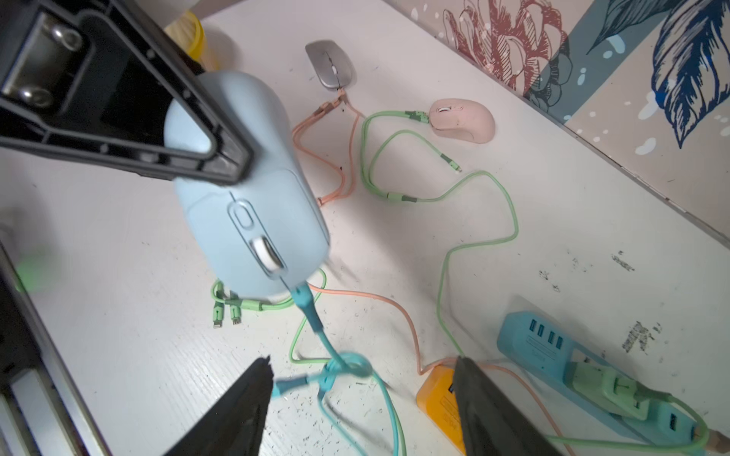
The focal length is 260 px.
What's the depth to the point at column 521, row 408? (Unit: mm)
Roughly 284 mm.
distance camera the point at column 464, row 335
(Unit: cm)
30.7 cm from the camera.
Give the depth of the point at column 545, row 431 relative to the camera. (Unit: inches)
It's about 11.0 in away.
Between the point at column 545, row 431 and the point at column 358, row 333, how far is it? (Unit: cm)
approx 22.4 cm
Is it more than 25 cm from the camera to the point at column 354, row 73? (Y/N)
Y
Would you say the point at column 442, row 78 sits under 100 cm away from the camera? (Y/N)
Y
